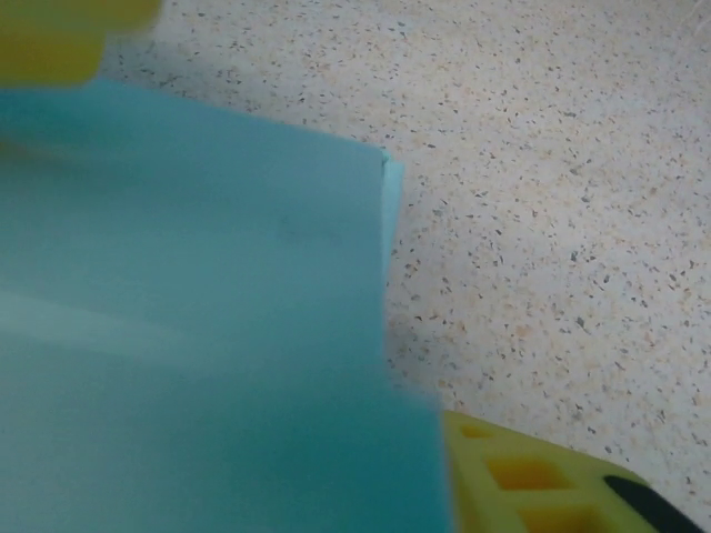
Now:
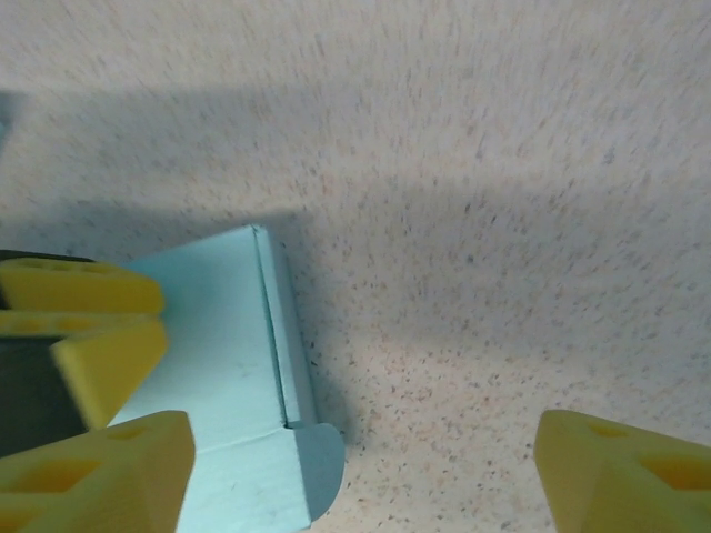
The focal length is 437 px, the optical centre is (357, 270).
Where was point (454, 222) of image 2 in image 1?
[559, 269]
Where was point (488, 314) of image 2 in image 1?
[607, 405]
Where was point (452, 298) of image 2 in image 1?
[558, 369]
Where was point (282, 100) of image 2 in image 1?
[347, 63]
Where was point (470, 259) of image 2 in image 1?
[580, 321]
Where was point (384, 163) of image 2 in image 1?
[471, 173]
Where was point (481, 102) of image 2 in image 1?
[585, 147]
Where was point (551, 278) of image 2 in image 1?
[683, 374]
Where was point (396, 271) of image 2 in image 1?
[480, 311]
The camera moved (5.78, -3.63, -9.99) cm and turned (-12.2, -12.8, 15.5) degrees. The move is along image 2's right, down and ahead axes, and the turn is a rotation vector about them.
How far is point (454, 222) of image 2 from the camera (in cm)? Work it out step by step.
Match in image 1: (559, 269)
Lens distortion: small
Without the rotation = (559, 269) rotated by (12.2, 12.8, -15.5) degrees = (681, 88)
Parallax in x = 681 - 454 = 227 px
Pixels from centre = 681 - 357 = 324 px
Depth = (focal length * move right - pixels from centre * move ahead) / parallax = (437 * 5.78 - 324 * (-9.99)) / 227 = (2525.86 - (-3236.76)) / 227 = 5762.62 / 227 = 25.4 cm
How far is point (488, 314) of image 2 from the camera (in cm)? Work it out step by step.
Match in image 1: (607, 405)
Lens distortion: small
Without the rotation = (607, 405) rotated by (12.2, 12.8, -15.5) degrees = (767, 228)
Parallax in x = 767 - 488 = 279 px
Pixels from centre = 767 - 357 = 410 px
Depth = (focal length * move right - pixels from centre * move ahead) / parallax = (437 * 5.78 - 410 * (-9.99)) / 279 = (2525.86 - (-4095.9)) / 279 = 6621.76 / 279 = 23.7 cm
